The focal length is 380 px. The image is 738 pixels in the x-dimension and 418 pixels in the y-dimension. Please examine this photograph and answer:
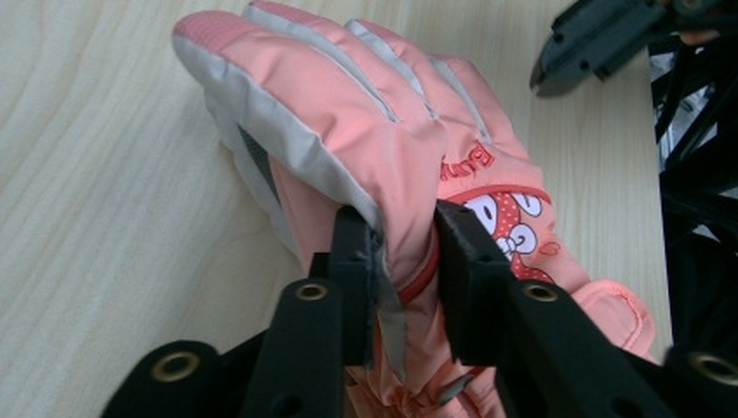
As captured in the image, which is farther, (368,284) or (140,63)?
(140,63)

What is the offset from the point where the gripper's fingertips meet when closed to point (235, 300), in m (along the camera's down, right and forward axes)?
(0.031, -0.066, 0.045)

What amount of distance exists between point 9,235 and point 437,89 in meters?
0.17

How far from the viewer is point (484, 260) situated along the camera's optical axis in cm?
7.2

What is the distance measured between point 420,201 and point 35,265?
15.1 centimetres

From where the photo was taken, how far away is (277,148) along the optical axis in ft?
0.28

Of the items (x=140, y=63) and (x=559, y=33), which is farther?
(x=140, y=63)

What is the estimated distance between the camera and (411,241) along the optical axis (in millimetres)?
87

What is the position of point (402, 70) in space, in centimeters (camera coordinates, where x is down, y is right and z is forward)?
(-4.2, 1.0, 11.3)

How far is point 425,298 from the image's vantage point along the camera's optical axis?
0.287ft

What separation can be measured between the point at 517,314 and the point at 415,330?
0.099 ft

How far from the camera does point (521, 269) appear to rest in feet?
0.34

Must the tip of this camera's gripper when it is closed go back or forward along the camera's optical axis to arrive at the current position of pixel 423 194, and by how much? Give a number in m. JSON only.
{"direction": "back", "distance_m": 0.024}

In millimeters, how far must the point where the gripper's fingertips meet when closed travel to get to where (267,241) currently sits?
79

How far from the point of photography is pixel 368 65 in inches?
3.99

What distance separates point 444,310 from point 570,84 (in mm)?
101

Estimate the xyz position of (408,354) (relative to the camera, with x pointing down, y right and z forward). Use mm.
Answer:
(34, 9, 88)

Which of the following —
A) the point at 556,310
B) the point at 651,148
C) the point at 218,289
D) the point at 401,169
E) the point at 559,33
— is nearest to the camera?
the point at 556,310

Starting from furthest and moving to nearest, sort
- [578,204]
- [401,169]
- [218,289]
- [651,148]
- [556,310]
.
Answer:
[651,148] → [578,204] → [218,289] → [401,169] → [556,310]

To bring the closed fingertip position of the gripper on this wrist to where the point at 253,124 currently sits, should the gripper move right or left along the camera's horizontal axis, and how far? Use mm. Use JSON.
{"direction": "left", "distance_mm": 36}

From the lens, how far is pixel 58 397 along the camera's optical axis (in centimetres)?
13.2

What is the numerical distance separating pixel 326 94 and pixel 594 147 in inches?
9.04

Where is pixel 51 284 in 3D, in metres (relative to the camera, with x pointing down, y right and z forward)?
(0.029, -0.120, 0.142)

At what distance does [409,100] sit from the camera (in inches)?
4.01

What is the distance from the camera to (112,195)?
0.16 meters

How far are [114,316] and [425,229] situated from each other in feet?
0.43

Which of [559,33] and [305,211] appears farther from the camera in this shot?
[559,33]
